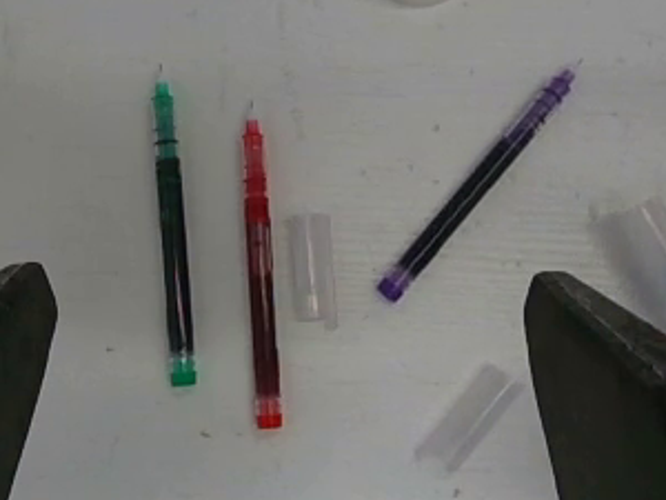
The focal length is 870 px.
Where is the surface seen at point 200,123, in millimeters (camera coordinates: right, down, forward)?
(-52, -50, 338)

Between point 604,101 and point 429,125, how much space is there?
0.235 feet

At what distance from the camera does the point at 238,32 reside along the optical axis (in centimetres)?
34.3

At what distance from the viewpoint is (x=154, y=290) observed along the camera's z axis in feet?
1.081

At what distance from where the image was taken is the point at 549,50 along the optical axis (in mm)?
348

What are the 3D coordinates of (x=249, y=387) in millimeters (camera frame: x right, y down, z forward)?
(-31, 51, 327)

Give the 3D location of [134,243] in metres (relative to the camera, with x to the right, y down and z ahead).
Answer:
(-0.076, -0.003, 0.331)

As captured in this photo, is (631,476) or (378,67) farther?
(378,67)

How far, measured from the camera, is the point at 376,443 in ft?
1.072

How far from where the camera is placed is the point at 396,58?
0.345m

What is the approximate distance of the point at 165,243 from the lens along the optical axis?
12.84 inches

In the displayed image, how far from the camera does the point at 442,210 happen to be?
336mm

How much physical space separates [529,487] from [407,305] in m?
0.080

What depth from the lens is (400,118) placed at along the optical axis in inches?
13.46

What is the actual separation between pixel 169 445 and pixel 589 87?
0.699 feet

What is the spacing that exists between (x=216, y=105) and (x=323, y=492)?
0.151 meters

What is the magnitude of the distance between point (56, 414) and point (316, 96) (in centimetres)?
15.5

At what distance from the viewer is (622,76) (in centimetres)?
34.8

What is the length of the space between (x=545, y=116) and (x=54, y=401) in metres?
0.216

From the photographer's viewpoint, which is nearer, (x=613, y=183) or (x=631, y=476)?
(x=631, y=476)
